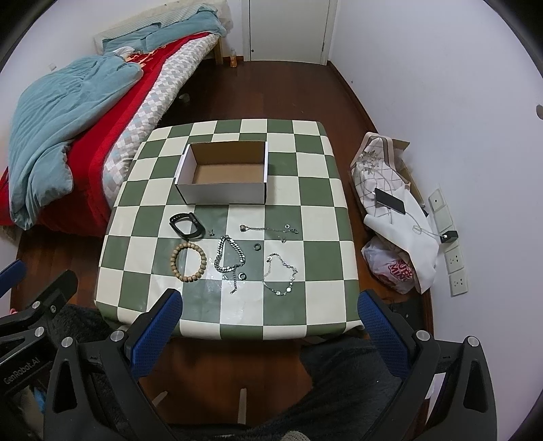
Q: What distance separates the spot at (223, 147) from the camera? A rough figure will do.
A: 44 cm
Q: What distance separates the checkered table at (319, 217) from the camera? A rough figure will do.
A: 43 cm
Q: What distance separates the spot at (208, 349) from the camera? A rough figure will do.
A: 69 cm
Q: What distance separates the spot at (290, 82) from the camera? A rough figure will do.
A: 153 cm
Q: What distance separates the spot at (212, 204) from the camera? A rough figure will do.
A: 44 cm
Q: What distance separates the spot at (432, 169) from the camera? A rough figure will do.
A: 69 cm
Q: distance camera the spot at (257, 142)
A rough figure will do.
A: 43 cm
